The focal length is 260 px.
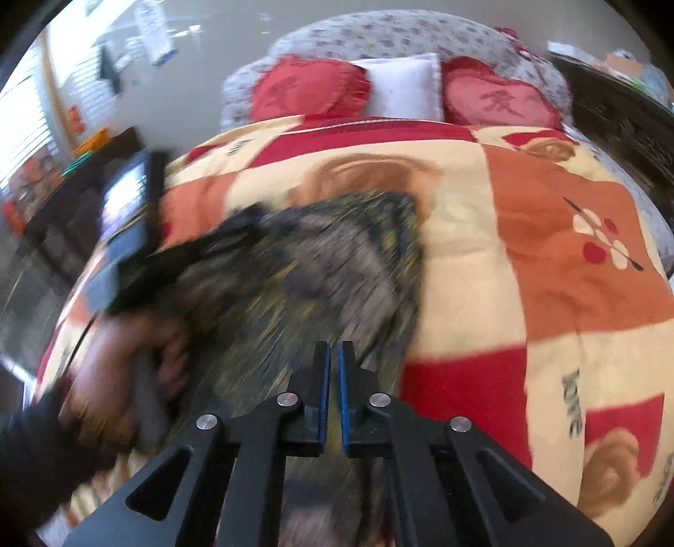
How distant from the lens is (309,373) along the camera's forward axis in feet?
0.303

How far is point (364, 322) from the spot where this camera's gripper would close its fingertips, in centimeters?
3.3

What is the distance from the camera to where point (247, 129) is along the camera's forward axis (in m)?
0.445

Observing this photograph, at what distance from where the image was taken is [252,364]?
0.519 feet

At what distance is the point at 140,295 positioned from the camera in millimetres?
125

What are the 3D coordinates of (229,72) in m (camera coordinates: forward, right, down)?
(0.856, -0.521, -1.010)

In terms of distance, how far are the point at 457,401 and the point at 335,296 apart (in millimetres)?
109

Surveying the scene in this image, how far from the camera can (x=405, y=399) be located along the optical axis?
0.501 ft

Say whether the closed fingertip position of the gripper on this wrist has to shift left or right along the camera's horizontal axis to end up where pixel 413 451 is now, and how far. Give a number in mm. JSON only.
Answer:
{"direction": "right", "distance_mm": 18}

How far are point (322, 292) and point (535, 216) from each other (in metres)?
0.226

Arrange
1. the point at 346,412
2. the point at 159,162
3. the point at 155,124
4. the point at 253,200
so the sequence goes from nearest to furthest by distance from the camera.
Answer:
1. the point at 346,412
2. the point at 159,162
3. the point at 253,200
4. the point at 155,124

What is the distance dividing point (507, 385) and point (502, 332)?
0.130 feet

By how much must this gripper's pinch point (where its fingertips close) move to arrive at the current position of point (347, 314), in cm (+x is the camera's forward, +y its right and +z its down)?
(3.3, 0.5, -1.6)

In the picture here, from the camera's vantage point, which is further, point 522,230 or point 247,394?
point 522,230

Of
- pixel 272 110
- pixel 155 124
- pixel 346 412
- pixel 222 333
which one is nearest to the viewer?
pixel 346 412

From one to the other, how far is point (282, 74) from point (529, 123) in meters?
0.726

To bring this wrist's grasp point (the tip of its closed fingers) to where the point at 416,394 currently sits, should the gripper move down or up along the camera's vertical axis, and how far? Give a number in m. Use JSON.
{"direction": "down", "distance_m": 0.037}

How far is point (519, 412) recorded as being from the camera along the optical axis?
13.0 centimetres

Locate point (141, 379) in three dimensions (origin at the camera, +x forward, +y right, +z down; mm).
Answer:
(130, -134, 67)

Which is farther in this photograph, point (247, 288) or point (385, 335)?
point (247, 288)

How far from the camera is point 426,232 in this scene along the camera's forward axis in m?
0.202

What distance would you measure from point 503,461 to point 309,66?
32.47 inches

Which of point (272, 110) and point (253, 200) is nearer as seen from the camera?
point (253, 200)

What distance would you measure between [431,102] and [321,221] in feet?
2.073

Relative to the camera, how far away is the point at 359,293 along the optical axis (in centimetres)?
16.9

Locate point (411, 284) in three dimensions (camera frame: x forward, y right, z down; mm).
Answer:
(178, 52, 2)

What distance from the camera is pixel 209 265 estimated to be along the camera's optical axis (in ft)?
0.724
